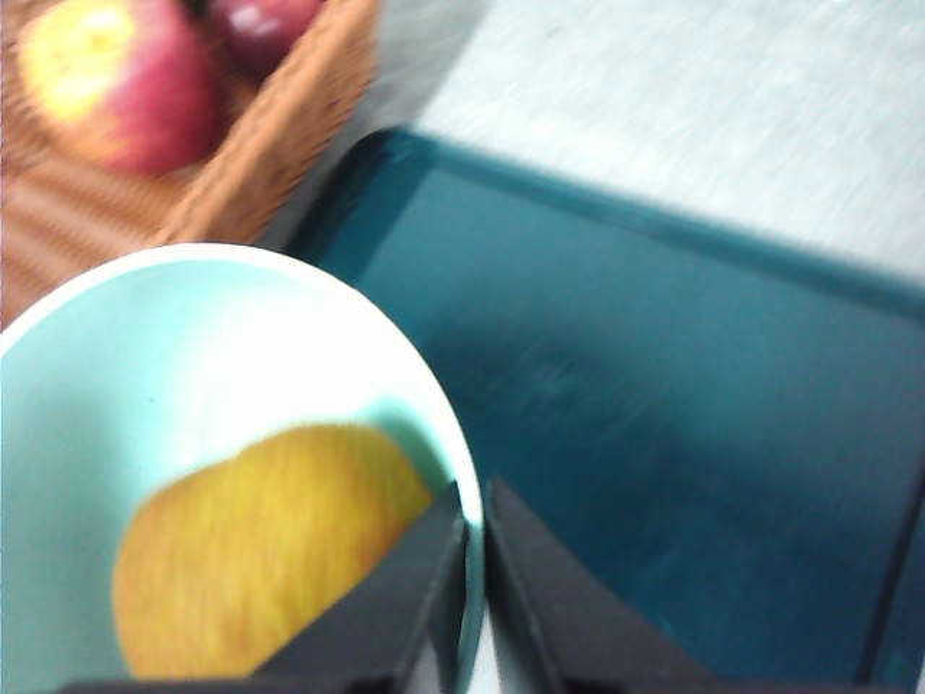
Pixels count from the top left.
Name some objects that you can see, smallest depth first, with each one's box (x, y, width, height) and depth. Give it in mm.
- yellow fruit: [113, 425, 318, 253], 120 mm
- dark teal tray: [288, 132, 637, 552], 226 mm
- red apple: [19, 0, 204, 174], 260 mm
- brown wicker basket: [1, 0, 378, 325], 318 mm

